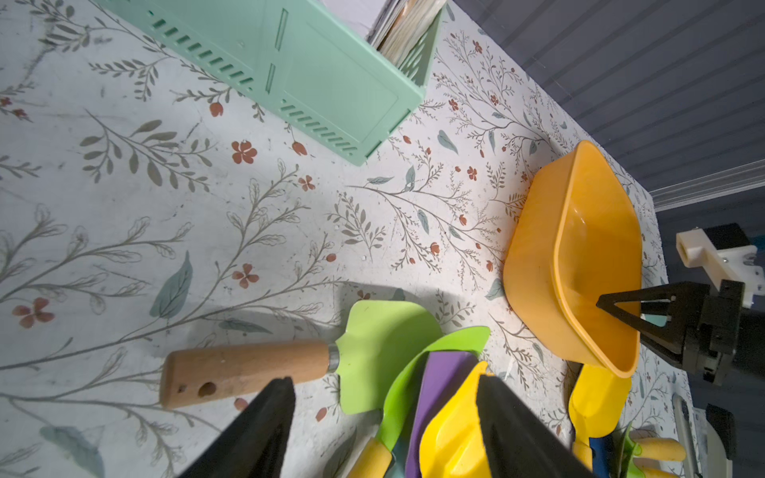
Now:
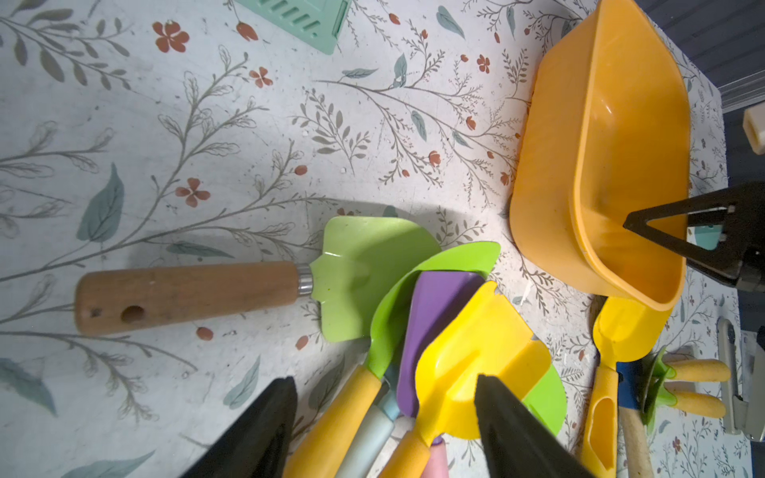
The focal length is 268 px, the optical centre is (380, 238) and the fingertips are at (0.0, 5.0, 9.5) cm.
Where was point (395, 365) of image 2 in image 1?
[403, 438]
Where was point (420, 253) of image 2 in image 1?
[428, 335]
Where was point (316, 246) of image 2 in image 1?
[339, 323]
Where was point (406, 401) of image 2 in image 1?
[411, 474]
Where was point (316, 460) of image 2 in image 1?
out of view
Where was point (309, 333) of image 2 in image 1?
[328, 405]
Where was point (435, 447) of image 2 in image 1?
out of view
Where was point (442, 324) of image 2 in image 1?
[443, 400]
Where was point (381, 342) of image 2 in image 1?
[393, 416]
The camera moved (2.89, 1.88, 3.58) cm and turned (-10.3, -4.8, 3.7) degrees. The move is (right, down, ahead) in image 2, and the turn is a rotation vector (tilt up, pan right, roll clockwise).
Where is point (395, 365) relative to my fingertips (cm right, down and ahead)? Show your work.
In image 1: (403, 438)
Lens distortion: small
Corrected for the turn = (403, 438) rotated by (10.3, 4.8, -3.7) degrees = (432, 371)
Parallax in x = 432 - 395 = 37 px
Pixels from centre = 432 - 380 = 52 px
Depth = (focal length * move right - pixels from centre * move ahead) / parallax = (268 * 2.89 - 52 * 3.58) / 37 = (774.52 - 186.16) / 37 = 588.36 / 37 = 15.9 cm
Right of the camera ≈ 0.8 cm
Down from the camera ≈ 7.0 cm
From the fingertips = (right, down, depth) - fingertips = (0.8, 7.0, 15.9) - (0.0, 5.0, 9.5) = (0.8, 2.0, 6.4) cm
Between the fingers? no
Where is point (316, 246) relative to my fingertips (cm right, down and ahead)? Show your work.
In image 1: (339, 323)
Lens distortion: small
Corrected for the turn = (339, 323) rotated by (10.3, 4.8, -3.7) degrees = (367, 273)
Parallax in x = 367 - 316 = 51 px
Pixels from centre = 367 - 380 = -13 px
Depth = (focal length * move right - pixels from centre * move ahead) / parallax = (268 * 2.89 - (-13) * 3.58) / 51 = (774.52 - (-46.54)) / 51 = 821.06 / 51 = 16.1 cm
Right of the camera = (x - centre x) * depth / focal length = (316 - 380) * 16.1 / 268 = -3.8 cm
Down from the camera = (y - centre y) * depth / focal length = (246 - 238) * 16.1 / 268 = 0.5 cm
From the fingertips = (right, down, depth) - fingertips = (-3.8, 0.5, 16.1) - (0.0, 5.0, 9.5) = (-3.8, -4.5, 6.6) cm
Between the fingers? no
